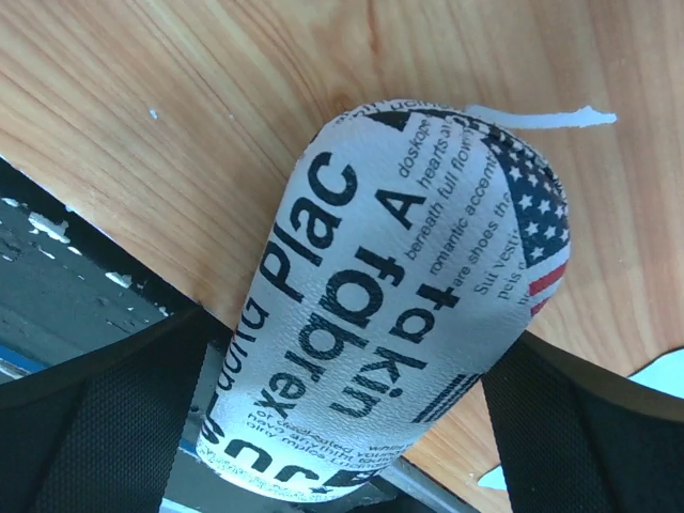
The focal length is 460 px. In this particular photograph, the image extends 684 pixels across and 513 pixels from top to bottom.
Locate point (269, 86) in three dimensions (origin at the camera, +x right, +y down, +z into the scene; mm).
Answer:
(-15, -36, 96)

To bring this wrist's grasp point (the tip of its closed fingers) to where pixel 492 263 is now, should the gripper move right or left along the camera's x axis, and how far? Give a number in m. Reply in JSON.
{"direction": "right", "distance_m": 0.029}

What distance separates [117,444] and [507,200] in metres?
0.089

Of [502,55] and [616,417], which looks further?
[502,55]

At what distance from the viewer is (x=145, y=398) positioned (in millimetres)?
104

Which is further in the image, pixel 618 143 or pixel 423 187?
pixel 618 143

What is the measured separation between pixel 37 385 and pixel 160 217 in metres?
0.051

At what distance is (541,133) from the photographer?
0.103 metres

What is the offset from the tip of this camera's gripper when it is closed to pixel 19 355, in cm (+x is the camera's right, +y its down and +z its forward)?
(-11.2, 1.6, 1.5)

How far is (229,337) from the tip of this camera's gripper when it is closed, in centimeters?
4.0

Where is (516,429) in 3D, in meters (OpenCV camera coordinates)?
(0.040, 0.040, 0.104)

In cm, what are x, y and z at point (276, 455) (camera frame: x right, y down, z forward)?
(-1.9, 5.8, 13.6)

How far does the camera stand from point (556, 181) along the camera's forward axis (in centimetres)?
8.7

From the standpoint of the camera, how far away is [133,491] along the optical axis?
3.92 inches

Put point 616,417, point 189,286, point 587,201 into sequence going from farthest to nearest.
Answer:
point 189,286 → point 587,201 → point 616,417

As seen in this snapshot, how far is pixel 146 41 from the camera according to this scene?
0.090 meters

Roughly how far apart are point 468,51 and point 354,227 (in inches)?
1.69

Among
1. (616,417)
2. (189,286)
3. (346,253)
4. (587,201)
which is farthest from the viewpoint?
(189,286)

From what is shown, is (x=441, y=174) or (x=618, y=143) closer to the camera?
(x=441, y=174)

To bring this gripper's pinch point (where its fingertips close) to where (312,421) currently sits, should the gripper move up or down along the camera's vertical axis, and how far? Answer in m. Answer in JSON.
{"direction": "down", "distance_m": 0.024}

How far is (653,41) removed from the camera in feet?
0.290

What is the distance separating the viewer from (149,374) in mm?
107

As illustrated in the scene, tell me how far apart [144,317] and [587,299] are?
5.60 inches

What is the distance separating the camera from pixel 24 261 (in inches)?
5.24

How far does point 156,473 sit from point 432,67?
0.368 feet

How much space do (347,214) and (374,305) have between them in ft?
0.066

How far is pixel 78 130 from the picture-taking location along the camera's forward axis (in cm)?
10.4
